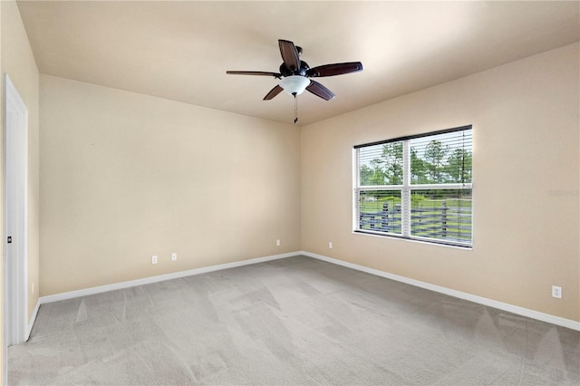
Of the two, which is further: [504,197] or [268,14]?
[504,197]

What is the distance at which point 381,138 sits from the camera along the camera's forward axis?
4.50 metres

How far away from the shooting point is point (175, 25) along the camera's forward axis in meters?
2.42

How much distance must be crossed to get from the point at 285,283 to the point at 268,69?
2.89 meters

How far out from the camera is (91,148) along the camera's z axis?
373 cm

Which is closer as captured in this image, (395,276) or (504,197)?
(504,197)

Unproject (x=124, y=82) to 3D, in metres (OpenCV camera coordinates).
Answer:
(-2.14, -1.42, 3.67)

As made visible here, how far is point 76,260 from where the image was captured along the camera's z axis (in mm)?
3625

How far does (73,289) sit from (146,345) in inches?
73.3

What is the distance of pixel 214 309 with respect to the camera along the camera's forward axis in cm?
324

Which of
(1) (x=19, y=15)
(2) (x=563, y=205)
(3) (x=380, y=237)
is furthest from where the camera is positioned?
(3) (x=380, y=237)

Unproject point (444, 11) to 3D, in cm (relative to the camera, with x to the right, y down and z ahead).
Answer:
(121, -142, 222)

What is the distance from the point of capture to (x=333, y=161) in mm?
5320

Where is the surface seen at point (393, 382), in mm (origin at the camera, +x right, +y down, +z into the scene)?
(728, 1332, 1990)

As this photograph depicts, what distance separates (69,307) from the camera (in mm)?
3275

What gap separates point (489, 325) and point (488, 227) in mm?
1096

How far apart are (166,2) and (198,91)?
6.10 feet

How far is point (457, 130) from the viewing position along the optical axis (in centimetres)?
360

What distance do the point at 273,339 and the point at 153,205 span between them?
2.74 metres

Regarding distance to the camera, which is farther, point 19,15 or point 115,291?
point 115,291

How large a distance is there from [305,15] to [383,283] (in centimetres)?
350

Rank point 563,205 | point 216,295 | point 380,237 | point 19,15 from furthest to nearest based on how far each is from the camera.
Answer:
point 380,237, point 216,295, point 563,205, point 19,15

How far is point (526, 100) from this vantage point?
302cm
